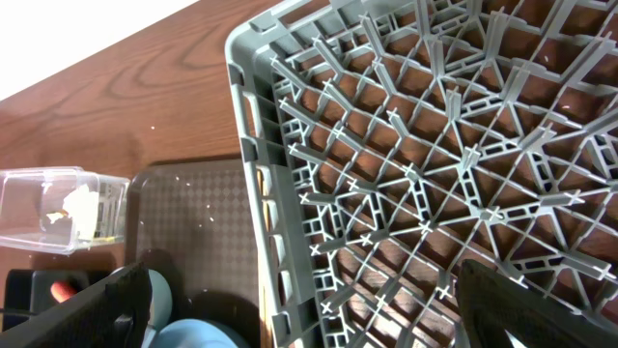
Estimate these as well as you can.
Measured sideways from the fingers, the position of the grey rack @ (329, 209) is 1.1 inches to the right.
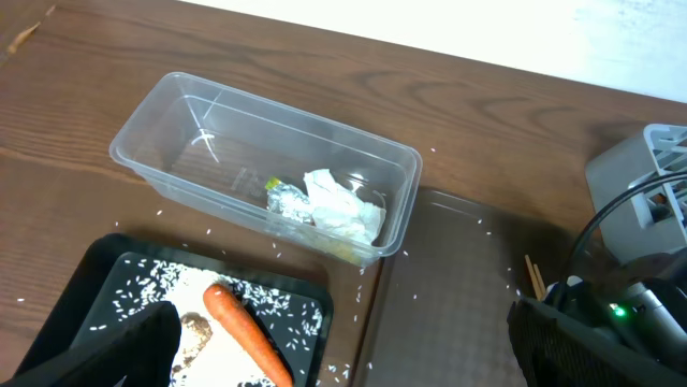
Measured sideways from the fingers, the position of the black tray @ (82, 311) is 11.1 inches to the left.
